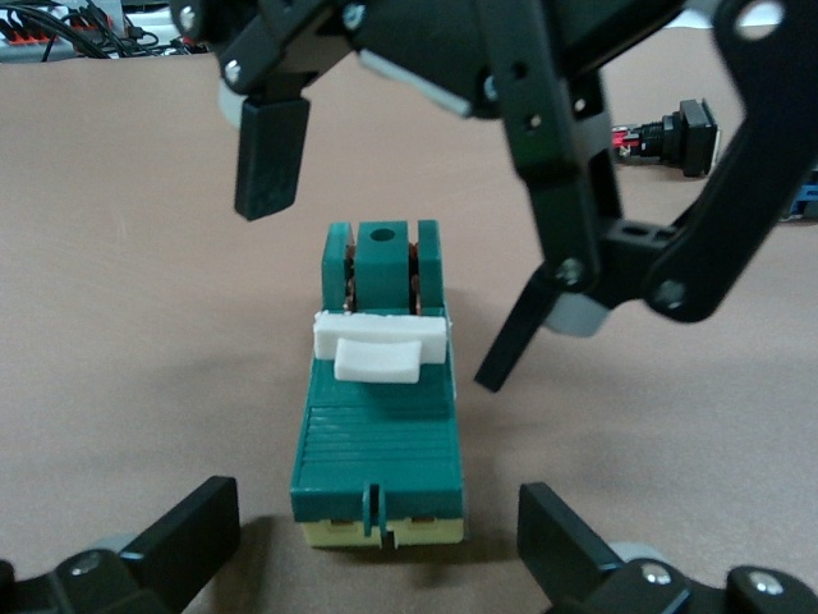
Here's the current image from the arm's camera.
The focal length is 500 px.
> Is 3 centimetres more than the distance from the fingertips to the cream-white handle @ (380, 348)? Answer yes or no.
no
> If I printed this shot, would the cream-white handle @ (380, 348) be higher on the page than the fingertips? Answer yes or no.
yes
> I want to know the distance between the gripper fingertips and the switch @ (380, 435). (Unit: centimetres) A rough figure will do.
4 centimetres
